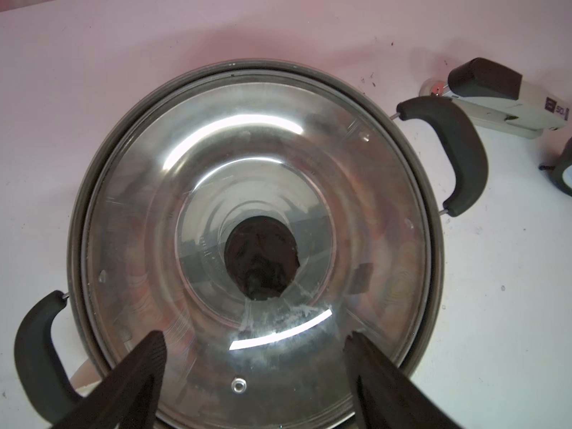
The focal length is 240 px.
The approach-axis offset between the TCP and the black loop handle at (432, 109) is 5 inches.
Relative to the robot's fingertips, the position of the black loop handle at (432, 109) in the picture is higher.
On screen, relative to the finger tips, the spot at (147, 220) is higher.
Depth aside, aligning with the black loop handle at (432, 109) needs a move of 5 inches to the right and 3 inches up.
